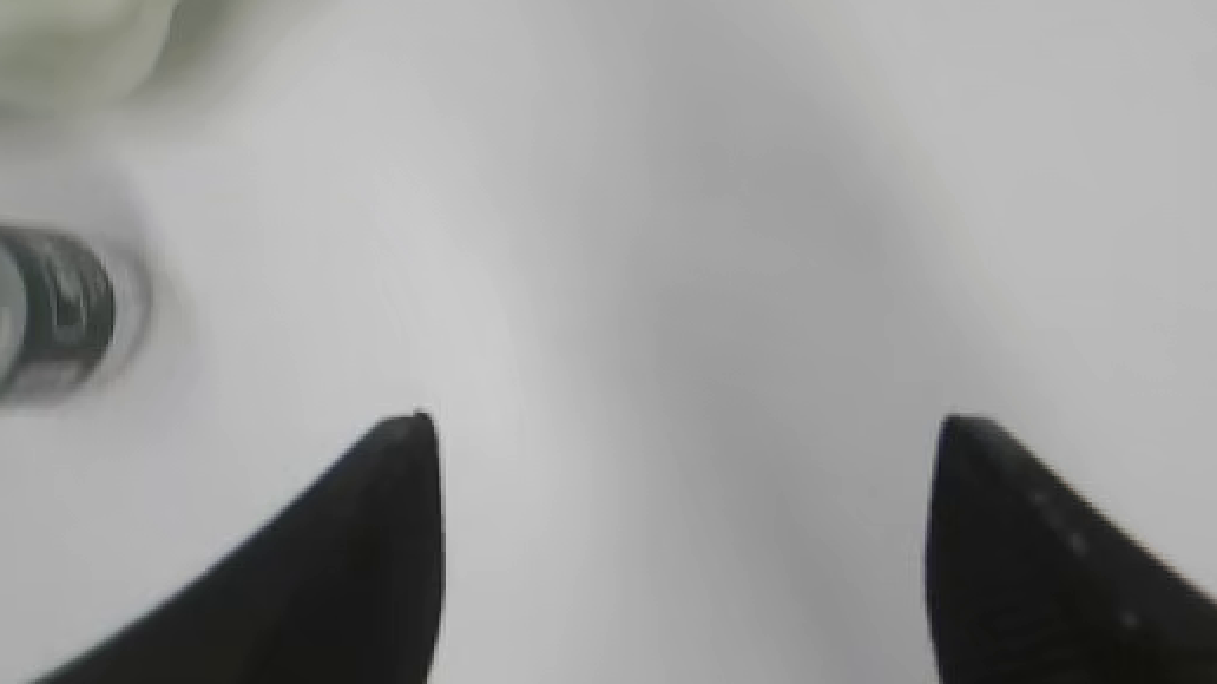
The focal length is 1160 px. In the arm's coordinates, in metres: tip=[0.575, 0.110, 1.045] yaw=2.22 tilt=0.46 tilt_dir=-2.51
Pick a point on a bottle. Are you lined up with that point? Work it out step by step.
Bottle: pixel (22, 314)
Where the gripper would land: (660, 354)
Gap right in the image ≈ -0.165 m
Gap up in the image ≈ 0.014 m
Image right, in the arm's axes = (cos(yaw), sin(yaw)) = (cos(2.22), sin(2.22)) = (-0.605, 0.797)
Image up, in the arm's axes = (-sin(yaw), cos(yaw)) = (-0.797, -0.605)
Move = gap right * image right + gap up * image up = -0.165 * (-0.605, 0.797) + 0.014 * (-0.797, -0.605) = (0.089, -0.140) m
Goal = tip + move = (0.575, 0.110) + (0.089, -0.140) = (0.664, -0.030) m
Distance to move = sqrt(0.089^2 + (-0.140)^2) = 0.166 m
Lined up (within 0.02 m)? 0.166 >= 0.02, so no
